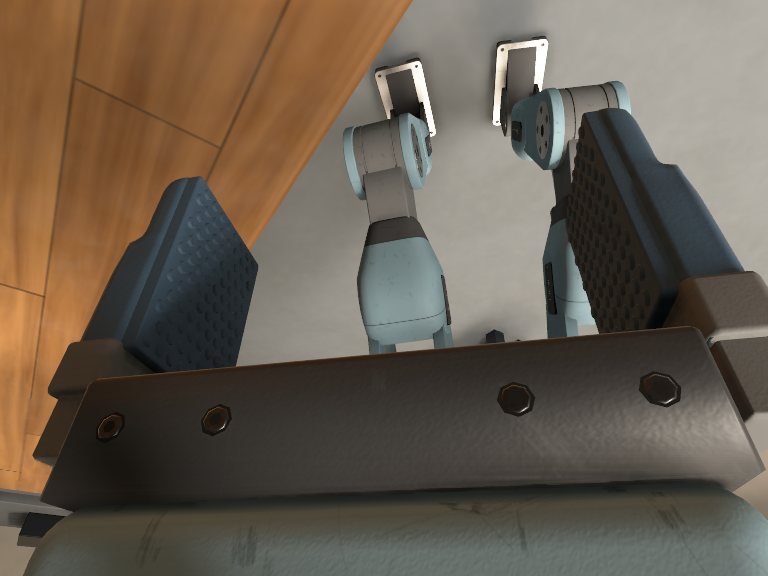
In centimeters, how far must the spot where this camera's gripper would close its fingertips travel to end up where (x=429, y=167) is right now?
89.7

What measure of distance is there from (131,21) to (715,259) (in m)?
0.37

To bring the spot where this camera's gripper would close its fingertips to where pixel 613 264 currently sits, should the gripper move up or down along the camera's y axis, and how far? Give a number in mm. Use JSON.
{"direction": "down", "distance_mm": 19}

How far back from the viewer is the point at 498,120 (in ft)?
4.26

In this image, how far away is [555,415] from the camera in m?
0.06

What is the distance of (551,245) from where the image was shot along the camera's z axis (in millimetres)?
751

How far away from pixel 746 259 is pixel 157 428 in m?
2.24

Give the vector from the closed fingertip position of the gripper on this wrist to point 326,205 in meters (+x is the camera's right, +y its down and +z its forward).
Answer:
(-0.199, -0.259, 1.463)

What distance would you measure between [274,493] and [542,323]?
2.23 meters

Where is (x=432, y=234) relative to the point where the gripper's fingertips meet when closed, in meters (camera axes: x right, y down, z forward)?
(0.175, -0.172, 1.570)

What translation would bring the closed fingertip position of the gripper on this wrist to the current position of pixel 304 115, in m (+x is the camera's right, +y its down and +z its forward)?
(-0.065, -0.112, 0.238)

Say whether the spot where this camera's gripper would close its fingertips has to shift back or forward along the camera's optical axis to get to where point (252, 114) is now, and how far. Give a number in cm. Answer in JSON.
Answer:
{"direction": "forward", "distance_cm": 23.8}

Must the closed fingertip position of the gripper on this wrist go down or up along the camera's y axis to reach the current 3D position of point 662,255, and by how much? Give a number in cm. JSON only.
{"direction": "down", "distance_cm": 1.8}

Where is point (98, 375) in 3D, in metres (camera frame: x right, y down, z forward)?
(-0.053, 0.016, 0.086)

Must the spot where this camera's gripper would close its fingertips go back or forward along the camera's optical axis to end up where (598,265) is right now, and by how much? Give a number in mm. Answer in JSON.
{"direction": "back", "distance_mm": 24}

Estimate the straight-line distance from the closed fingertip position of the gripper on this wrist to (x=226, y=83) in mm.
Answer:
280

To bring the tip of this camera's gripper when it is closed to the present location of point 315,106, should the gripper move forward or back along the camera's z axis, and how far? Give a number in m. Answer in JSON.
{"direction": "forward", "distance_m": 0.232}

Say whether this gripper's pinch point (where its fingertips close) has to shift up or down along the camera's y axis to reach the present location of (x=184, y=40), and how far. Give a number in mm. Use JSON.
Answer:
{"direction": "up", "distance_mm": 148}

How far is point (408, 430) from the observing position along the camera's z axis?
62mm

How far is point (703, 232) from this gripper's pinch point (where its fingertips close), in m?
0.07
